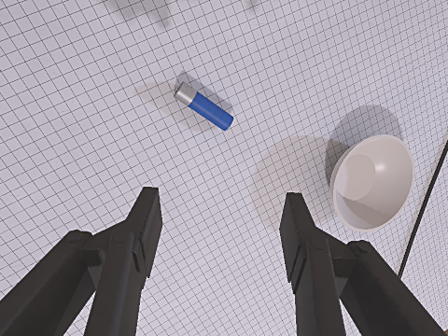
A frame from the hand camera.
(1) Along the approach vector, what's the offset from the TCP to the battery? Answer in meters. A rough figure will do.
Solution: 0.12 m
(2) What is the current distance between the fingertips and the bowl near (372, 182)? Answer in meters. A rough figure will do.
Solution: 0.25 m
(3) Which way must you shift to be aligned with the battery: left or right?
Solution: Left
